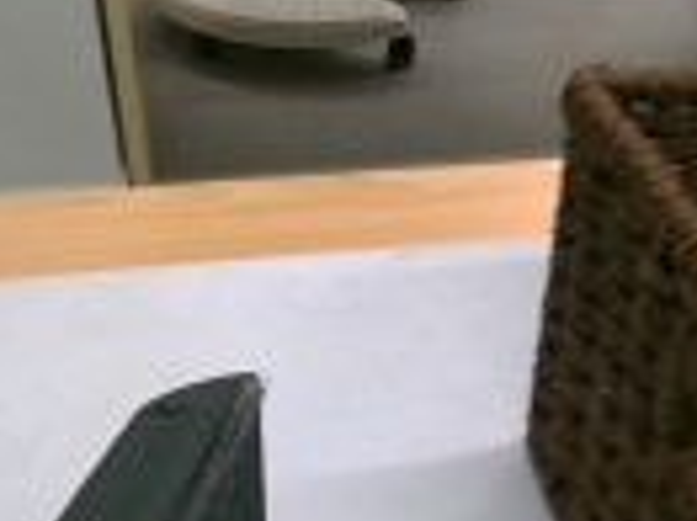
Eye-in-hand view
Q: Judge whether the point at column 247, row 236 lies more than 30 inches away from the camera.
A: nope
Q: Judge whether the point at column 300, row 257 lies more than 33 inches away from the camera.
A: nope
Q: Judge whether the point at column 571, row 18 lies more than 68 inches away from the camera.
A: yep
